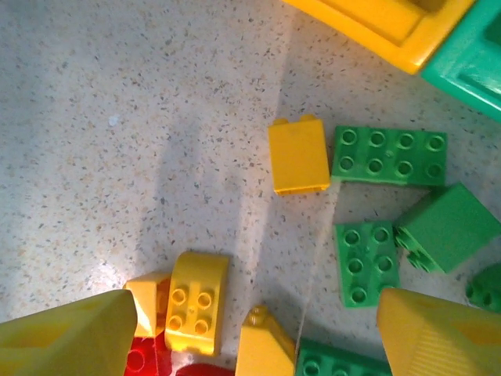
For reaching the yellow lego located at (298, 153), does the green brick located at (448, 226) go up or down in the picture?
up
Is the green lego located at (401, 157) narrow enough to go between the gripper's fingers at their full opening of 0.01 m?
no
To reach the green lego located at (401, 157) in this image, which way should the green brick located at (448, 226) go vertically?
up
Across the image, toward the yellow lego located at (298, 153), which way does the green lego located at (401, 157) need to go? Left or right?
left
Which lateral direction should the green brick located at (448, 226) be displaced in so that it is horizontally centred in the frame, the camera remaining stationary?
left
